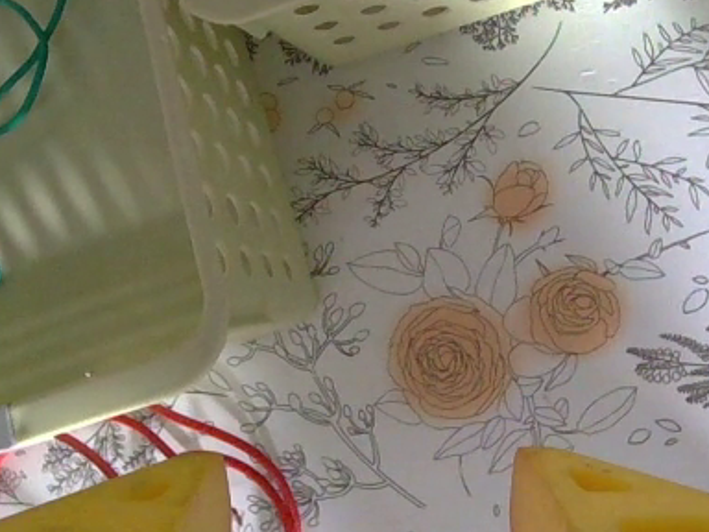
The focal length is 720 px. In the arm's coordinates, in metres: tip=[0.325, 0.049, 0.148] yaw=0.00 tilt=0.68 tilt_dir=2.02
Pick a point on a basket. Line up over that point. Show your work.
Basket: at (132, 211)
Spot straight below the gripper: (513, 394)
Gap right in the picture: about -0.135 m
Gap up in the picture: about 0.065 m
Picture right, in the arm's axes = (cos(yaw), sin(yaw)) = (cos(0.00), sin(0.00)) = (1.000, 0.000)
Picture up, in the arm's axes = (-sin(yaw), cos(yaw)) = (0.000, 1.000)
Move = gap right * picture right + gap up * picture up = -0.135 * (1.000, 0.000) + 0.065 * (0.000, 1.000) = (-0.135, 0.065) m
New position = tip + move = (0.325, 0.049) + (-0.135, 0.065) = (0.190, 0.114) m
Distance to move = sqrt((-0.135)^2 + 0.065^2) = 0.150 m
Lined up to begin with (within 0.02 m)? 0.150 >= 0.02, so no
